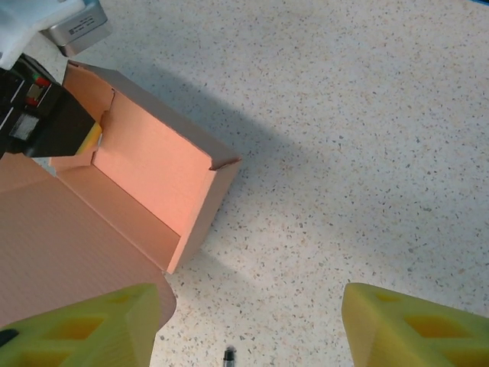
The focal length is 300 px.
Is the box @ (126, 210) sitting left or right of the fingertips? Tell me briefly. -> Hmm, left.
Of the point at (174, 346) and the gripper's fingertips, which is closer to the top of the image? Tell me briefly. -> The gripper's fingertips are closer to the top edge than the point at (174, 346).
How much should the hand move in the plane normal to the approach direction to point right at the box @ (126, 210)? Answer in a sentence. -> Go 4.4 inches left and 2.7 inches down.
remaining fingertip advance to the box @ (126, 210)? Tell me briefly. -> Something like 6.5 inches.
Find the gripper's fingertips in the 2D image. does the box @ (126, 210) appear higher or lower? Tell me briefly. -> In the 2D image, the box @ (126, 210) appears higher than the gripper's fingertips.
